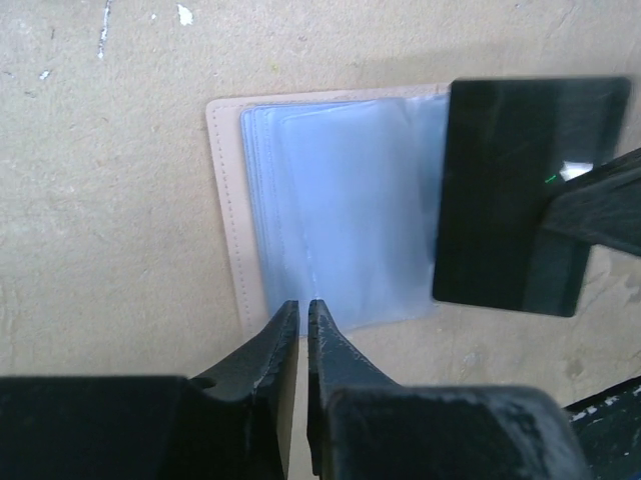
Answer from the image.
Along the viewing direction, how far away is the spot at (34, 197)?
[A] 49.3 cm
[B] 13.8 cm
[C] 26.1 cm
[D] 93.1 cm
B

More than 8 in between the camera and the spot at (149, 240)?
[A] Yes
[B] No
B

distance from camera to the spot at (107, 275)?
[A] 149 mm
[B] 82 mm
A

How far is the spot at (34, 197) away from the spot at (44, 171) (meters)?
0.010 m

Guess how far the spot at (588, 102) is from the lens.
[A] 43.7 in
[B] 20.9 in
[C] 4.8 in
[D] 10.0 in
C

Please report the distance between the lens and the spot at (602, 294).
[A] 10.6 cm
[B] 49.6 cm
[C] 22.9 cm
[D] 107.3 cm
C

